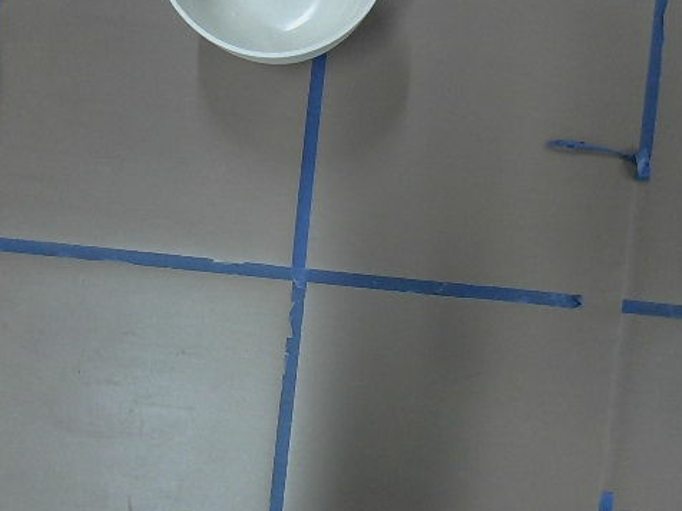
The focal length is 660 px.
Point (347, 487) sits 476 mm from the camera.
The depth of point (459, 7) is 493 mm.
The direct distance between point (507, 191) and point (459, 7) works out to 138 mm.
